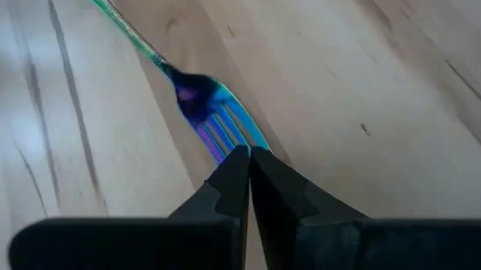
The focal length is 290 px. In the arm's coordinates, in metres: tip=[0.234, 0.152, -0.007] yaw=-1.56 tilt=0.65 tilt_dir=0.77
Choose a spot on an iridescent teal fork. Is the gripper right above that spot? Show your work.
Iridescent teal fork: at (216, 114)
Spot straight below the gripper: (259, 157)
Offset right in the image ≈ -0.019 m
Offset up in the image ≈ 0.017 m
Image right, in the arm's axes = (cos(yaw), sin(yaw)) = (cos(-1.56), sin(-1.56)) = (0.011, -1.000)
Image up, in the arm's axes = (-sin(yaw), cos(yaw)) = (1.000, 0.011)
Move = offset right × image right + offset up × image up = -0.019 × (0.011, -1.000) + 0.017 × (1.000, 0.011) = (0.017, 0.019) m
New position = tip + move = (0.234, 0.152) + (0.017, 0.019) = (0.251, 0.171) m
Length of the move = √(0.017² + 0.019²) = 0.025 m
Lined up (within 0.02 m)? 0.025 ≥ 0.02, so no
